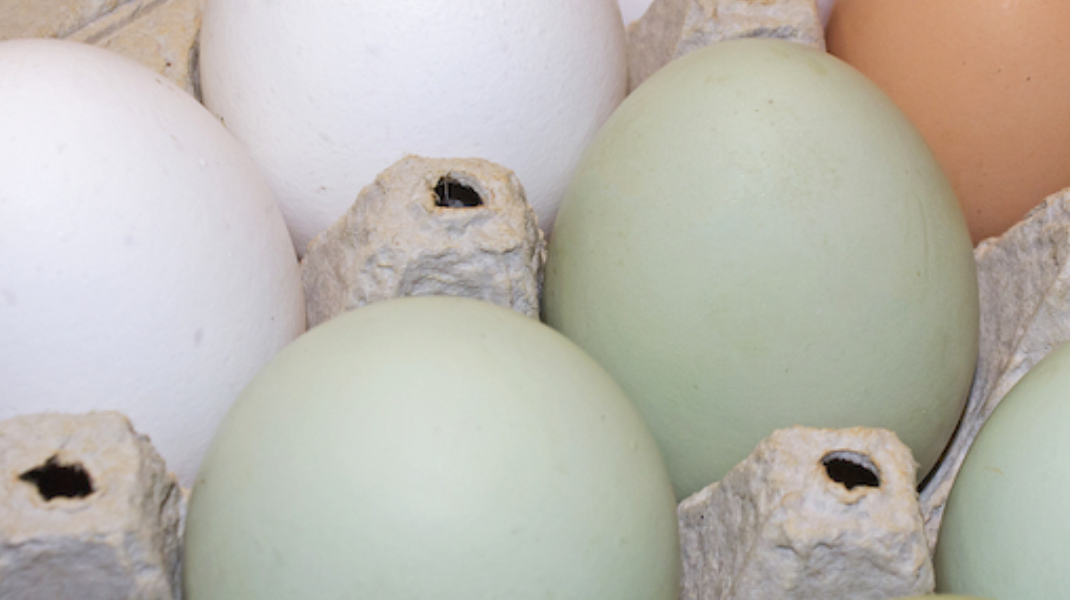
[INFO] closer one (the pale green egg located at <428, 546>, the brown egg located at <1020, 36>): The pale green egg
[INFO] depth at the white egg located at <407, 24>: 8.8 inches
